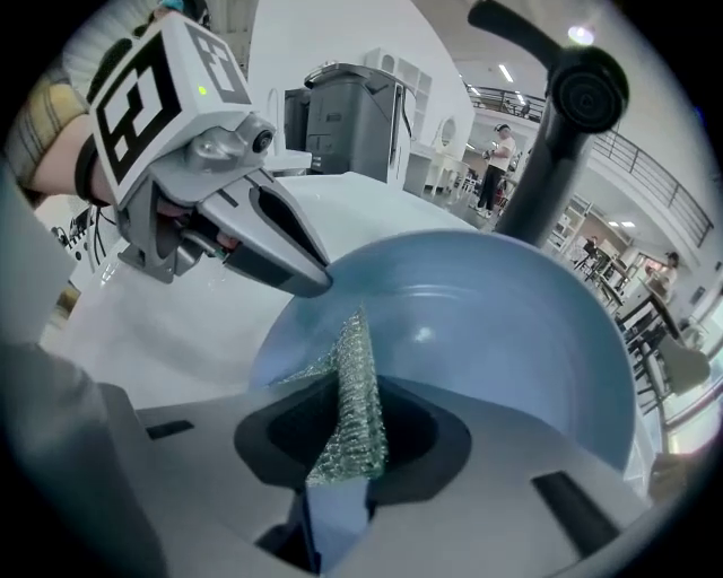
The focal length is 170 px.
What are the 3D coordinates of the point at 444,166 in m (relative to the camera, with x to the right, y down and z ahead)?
(1.366, -2.019, 2.191)

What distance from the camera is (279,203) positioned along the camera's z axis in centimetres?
11.8

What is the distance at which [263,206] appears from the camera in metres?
0.115

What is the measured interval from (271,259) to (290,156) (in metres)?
0.632

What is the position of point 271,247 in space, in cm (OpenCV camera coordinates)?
(-5.1, -2.6, 9.1)

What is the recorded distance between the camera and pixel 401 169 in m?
1.046

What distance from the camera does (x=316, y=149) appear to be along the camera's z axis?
34.65 inches

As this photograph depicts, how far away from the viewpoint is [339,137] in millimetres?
757

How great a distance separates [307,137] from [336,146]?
0.323 m

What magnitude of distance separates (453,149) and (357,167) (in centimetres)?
299.1

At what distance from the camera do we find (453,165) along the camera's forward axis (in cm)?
226.0

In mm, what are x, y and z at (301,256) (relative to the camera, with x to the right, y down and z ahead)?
(-39, -23, 107)

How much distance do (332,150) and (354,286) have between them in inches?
42.82

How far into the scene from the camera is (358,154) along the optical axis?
802mm

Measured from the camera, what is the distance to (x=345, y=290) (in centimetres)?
13.6

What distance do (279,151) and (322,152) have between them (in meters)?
0.380

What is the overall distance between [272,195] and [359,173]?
39.40 inches

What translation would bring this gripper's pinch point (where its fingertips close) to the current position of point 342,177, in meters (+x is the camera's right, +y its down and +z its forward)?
(-0.026, -0.274, 0.184)

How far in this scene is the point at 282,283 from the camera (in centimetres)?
10.8
